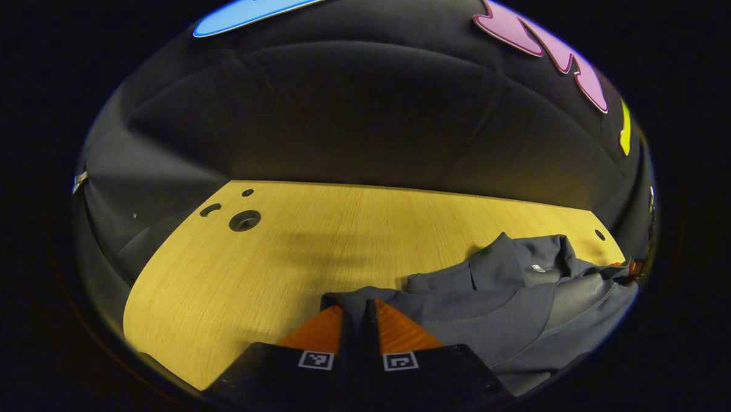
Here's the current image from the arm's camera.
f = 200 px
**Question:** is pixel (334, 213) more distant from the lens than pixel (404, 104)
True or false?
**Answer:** true

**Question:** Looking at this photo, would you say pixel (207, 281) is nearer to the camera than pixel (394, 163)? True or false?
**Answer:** true

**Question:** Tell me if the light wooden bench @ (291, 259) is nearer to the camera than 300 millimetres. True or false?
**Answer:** true

